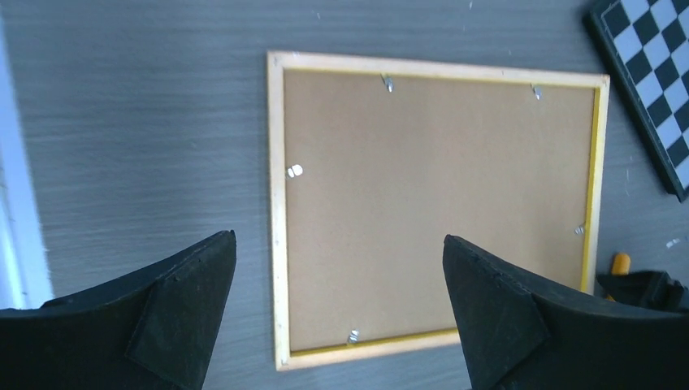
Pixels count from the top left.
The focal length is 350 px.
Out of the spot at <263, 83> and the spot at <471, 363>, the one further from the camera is the spot at <263, 83>.
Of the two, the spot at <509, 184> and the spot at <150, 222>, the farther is the spot at <509, 184>.
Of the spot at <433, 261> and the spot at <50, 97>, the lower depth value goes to the spot at <50, 97>.
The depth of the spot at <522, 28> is 43.2 cm.
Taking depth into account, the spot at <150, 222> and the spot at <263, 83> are 18.0 cm apart.
